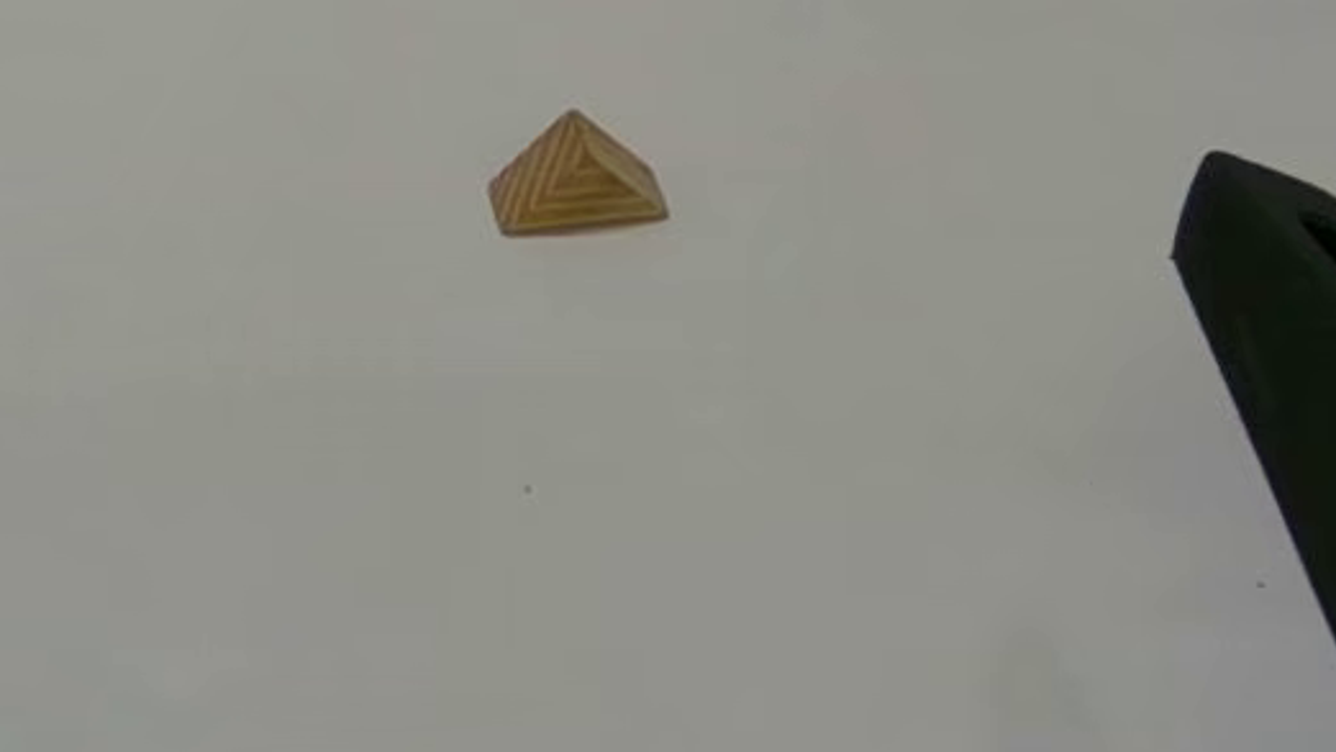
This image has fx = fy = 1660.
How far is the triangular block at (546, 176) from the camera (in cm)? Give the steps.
True size ≈ 4.3 cm
Edge pixels: (491, 183), (643, 164)
Size in pixels = √((643 - 491)² + (183 - 164)²) = 153 px
Depth = focal length · true size / size in pixels = 1660 · 4.3 / 153 = 46.7 cm
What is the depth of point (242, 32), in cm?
54.7
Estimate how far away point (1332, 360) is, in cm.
10.4
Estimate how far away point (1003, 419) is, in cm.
40.2
